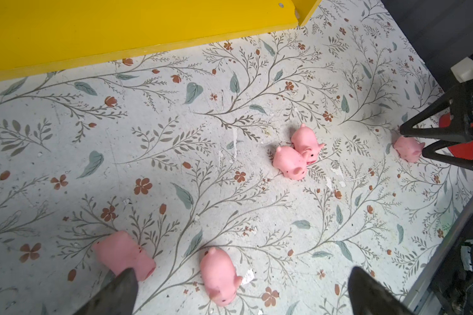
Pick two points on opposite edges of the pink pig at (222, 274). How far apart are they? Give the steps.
True span ≈ 3.0 cm
Endpoints: (204, 285), (234, 267)
Span in pixels = √((234 − 204)² + (285 − 267)²) = 35 px
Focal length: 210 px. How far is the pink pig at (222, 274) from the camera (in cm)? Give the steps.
Distance from the camera = focal length × true span / span in pixels = 210 × 3.0 / 35 = 18.0 cm
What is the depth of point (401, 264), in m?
0.295
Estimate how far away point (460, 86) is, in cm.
25.3
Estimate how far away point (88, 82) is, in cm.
22.6
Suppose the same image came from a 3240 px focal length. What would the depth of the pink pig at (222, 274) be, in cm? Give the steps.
Distance from the camera = focal length × true span / span in pixels = 3240 × 3.0 / 35 = 277.7 cm
